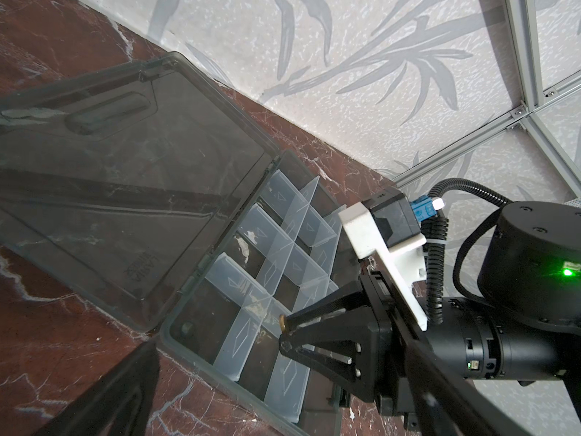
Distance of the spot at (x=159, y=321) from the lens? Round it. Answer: ~0.18m
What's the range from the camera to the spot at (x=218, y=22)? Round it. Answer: ~0.37m
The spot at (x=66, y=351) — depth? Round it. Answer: ~0.17m
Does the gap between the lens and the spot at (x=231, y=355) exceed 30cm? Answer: no
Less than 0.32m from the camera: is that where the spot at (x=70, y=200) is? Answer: yes
